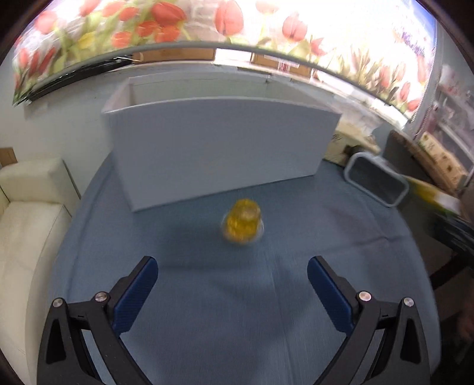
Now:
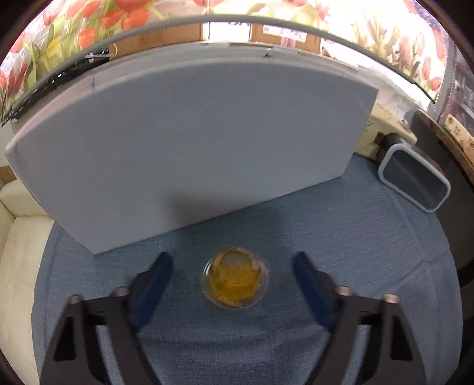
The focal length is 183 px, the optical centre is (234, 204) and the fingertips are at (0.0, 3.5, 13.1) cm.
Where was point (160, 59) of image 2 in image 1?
[189, 74]
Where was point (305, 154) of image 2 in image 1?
[287, 154]
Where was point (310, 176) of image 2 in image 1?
[290, 171]
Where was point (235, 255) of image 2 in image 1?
[246, 203]
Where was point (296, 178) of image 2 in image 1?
[281, 171]
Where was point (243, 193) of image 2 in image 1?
[244, 177]
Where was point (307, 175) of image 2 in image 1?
[288, 170]
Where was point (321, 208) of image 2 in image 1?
[298, 194]
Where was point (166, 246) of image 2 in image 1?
[194, 207]
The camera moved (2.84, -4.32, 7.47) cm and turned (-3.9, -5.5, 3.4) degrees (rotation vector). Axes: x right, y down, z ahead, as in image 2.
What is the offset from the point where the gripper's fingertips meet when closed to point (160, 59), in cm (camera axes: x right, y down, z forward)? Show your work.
Match in image 1: (189, 74)
Lens distortion: too large to triangulate
Estimated depth ≈ 17.7 cm
Right of the camera ≈ -10.2 cm
Down from the camera ≈ -20.2 cm
Offset = (right, down, depth) - fingertips = (-10.2, -20.2, 17.7) - (0.0, 3.5, 13.1) = (-10.2, -23.7, 4.6) cm
Between the fingers? no
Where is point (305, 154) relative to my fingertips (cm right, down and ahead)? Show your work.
Match in image 1: (287, 154)
Lens distortion: too large to triangulate
Estimated depth ≈ 13.8 cm
Right of the camera ≈ 5.9 cm
Down from the camera ≈ -4.2 cm
Offset = (right, down, depth) - fingertips = (5.9, -4.2, 13.8) - (0.0, 3.5, 13.1) = (5.9, -7.7, 0.7) cm
Between the fingers? no
